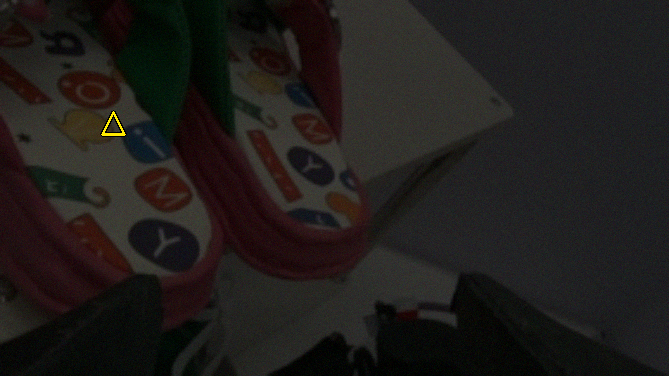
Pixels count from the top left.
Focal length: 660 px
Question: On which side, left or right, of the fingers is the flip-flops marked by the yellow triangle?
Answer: Left.

